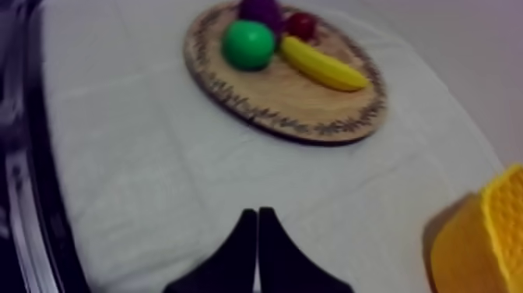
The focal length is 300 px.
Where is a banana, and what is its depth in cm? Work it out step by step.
Location: (323, 66)
Edge pixels: (281, 46), (362, 89)
Apparent size = sqrt((362 - 281)^2 + (89 - 46)^2) = 92 px
Physical size: about 13.0 cm
Distance = focal length * physical size / apparent size = 300 * 13.0 / 92 = 42.4 cm
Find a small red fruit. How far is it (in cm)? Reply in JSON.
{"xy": [302, 25], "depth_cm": 43.0}
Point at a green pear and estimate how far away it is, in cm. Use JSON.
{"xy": [247, 44], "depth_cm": 35.0}
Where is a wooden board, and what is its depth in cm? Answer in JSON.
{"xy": [311, 109], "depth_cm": 37.2}
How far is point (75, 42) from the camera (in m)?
0.316
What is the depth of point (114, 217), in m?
0.231
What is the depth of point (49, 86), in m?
0.271
